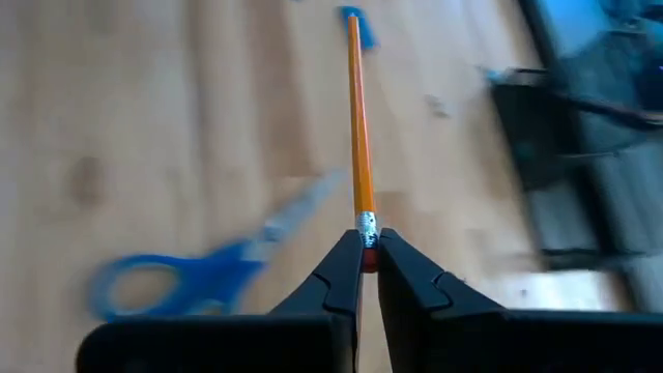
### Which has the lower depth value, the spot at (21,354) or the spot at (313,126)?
Of the spot at (313,126) and the spot at (21,354), the one nearer the lens is the spot at (21,354).

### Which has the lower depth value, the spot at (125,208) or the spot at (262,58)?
Of the spot at (262,58) and the spot at (125,208), the one nearer the lens is the spot at (125,208).

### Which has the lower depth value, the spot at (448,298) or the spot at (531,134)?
Of the spot at (531,134) and the spot at (448,298), the one nearer the lens is the spot at (448,298).

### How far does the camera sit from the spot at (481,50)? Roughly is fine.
The depth at the spot at (481,50) is 38cm.

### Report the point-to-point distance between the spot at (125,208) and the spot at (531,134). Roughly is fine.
Measured point to point, the spot at (125,208) and the spot at (531,134) are 37cm apart.

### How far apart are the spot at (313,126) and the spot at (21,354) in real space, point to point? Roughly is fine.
The distance separating the spot at (313,126) and the spot at (21,354) is roughly 22cm.

